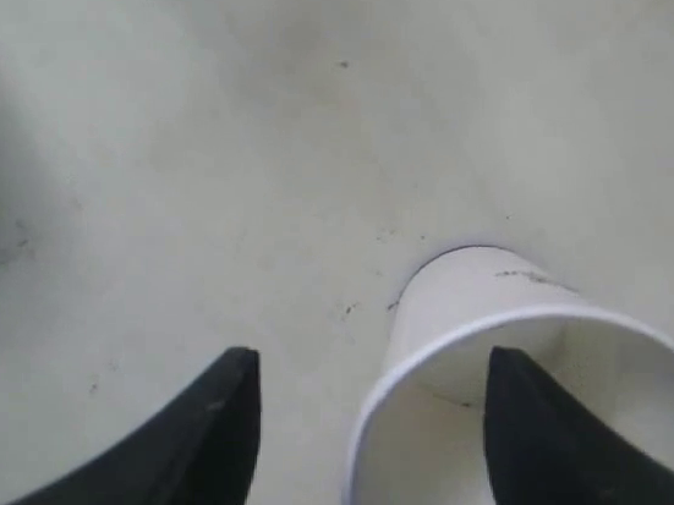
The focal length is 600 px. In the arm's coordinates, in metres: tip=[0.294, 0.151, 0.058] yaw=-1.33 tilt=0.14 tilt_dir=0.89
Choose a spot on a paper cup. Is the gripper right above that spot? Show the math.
Paper cup: pixel (454, 298)
Spot straight below the gripper: (375, 390)
Offset right in the image: about 0.016 m
Offset up in the image: about 0.015 m
Image right, in the arm's axes = (cos(yaw), sin(yaw)) = (cos(-1.33), sin(-1.33)) = (0.238, -0.971)
Image up, in the arm's axes = (-sin(yaw), cos(yaw)) = (0.971, 0.238)
Move = offset right * image right + offset up * image up = 0.016 * (0.238, -0.971) + 0.015 * (0.971, 0.238) = (0.018, -0.012) m
Target = tip + move = (0.294, 0.151) + (0.018, -0.012) = (0.312, 0.139) m
Length of the move = sqrt(0.018^2 + (-0.012)^2) = 0.022 m
Lined up (within 0.02 m)? 0.022 >= 0.02, so no
